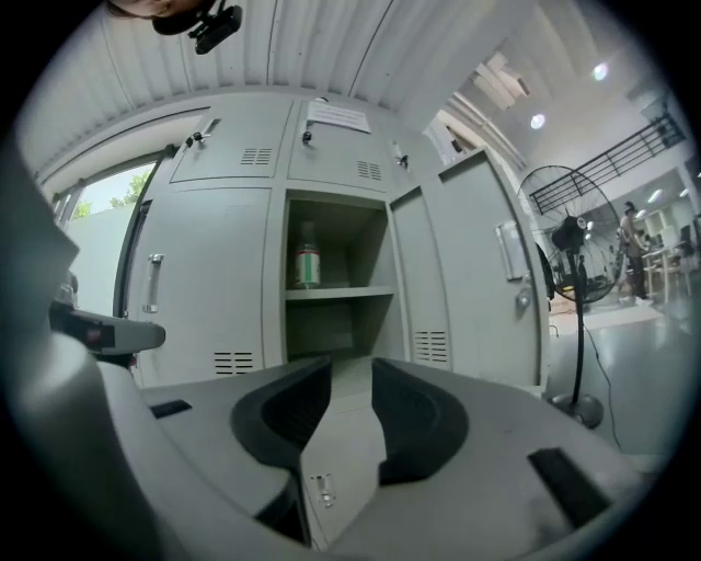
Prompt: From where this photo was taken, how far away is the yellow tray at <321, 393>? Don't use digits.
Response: Not in view.

Prompt: Is a door in the frame? True or false?
Response: True.

Prompt: Could you check which is nearer to the camera, the bottle or pixel <220, 209>?
Response: Pixel <220, 209>.

